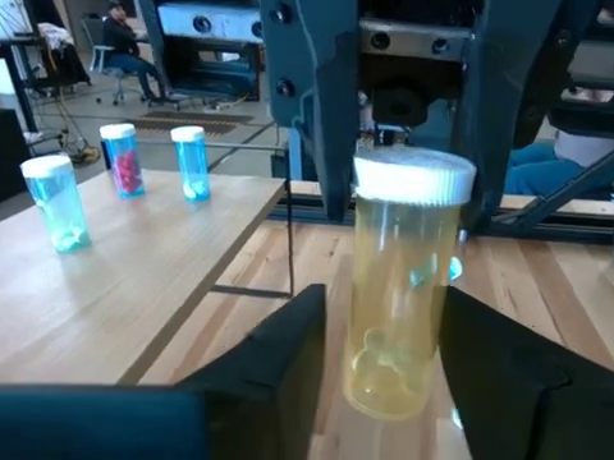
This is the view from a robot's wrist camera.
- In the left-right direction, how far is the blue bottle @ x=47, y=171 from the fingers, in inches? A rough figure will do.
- left by 8 inches
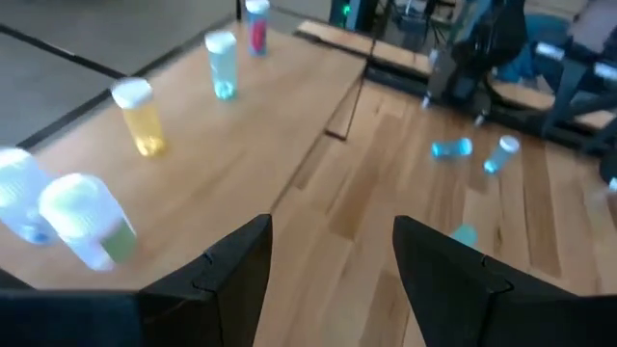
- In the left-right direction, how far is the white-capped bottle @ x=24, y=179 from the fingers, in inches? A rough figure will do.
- left by 7 inches
